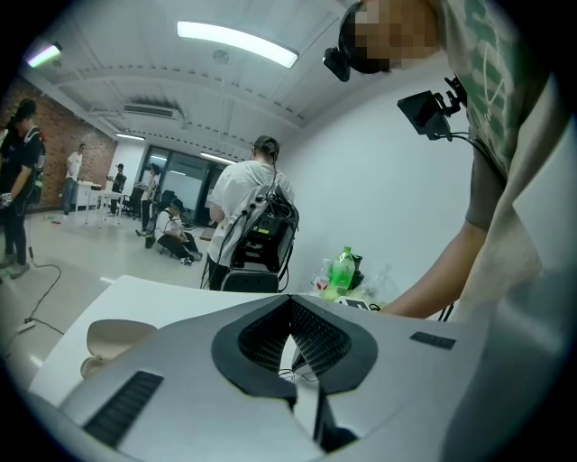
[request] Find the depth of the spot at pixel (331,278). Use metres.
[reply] 0.52
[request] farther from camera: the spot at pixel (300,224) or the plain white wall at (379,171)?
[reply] spot at pixel (300,224)
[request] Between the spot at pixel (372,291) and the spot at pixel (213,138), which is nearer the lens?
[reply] spot at pixel (372,291)
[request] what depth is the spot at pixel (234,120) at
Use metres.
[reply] 2.26
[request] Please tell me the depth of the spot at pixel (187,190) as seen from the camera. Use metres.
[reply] 3.47
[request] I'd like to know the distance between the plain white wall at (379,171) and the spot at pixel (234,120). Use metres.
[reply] 2.91
